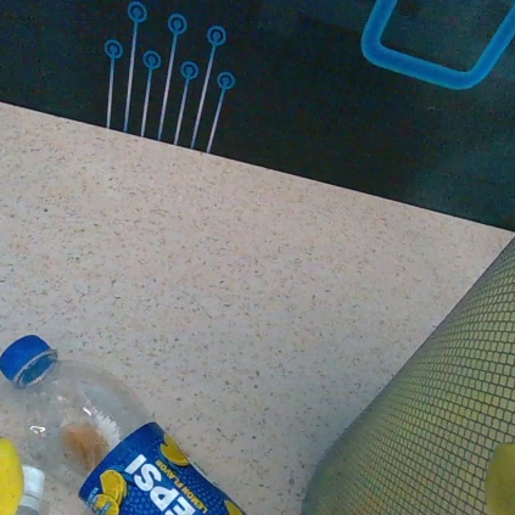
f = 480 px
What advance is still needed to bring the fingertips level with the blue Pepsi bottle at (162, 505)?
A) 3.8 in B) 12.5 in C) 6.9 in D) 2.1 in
A

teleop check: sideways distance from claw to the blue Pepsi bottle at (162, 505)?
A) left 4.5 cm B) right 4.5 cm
A

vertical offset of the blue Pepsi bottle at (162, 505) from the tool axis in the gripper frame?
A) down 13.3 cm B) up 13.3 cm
A

